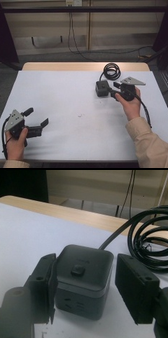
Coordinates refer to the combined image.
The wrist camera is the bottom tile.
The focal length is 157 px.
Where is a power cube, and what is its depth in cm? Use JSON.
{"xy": [84, 278], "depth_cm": 15.0}
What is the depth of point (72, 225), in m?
0.335
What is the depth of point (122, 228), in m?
0.219
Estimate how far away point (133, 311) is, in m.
0.082
